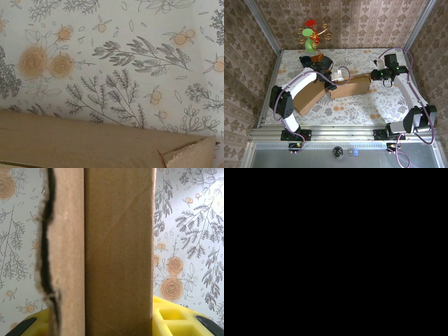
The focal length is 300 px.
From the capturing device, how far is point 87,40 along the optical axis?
335 millimetres

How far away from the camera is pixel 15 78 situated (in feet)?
1.222

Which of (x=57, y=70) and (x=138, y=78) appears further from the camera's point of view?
(x=57, y=70)

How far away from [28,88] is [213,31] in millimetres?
220

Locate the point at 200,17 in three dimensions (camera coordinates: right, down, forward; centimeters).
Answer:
(8.7, -6.5, 28.1)

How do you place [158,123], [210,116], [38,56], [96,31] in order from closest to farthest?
[210,116], [158,123], [96,31], [38,56]

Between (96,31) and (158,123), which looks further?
(96,31)

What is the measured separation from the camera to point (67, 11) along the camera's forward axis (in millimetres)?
353

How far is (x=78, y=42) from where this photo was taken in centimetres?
34.0

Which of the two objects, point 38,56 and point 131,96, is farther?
point 38,56

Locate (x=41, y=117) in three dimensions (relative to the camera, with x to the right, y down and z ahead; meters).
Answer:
(-0.072, 0.035, 0.314)

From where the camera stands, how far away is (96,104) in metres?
0.317

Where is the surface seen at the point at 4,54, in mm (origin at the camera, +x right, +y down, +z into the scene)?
(-133, -37, 386)

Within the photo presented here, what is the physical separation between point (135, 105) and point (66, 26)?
0.128 m

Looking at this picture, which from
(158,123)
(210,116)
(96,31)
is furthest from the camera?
(96,31)

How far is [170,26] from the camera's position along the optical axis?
294 mm

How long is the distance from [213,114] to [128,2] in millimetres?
149

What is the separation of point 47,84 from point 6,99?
0.207 ft

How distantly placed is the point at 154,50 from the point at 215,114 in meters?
0.088

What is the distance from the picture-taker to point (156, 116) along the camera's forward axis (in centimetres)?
28.6

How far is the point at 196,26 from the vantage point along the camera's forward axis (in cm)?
28.2

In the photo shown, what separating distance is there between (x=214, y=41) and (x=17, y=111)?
24.1 cm

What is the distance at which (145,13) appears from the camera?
0.308m
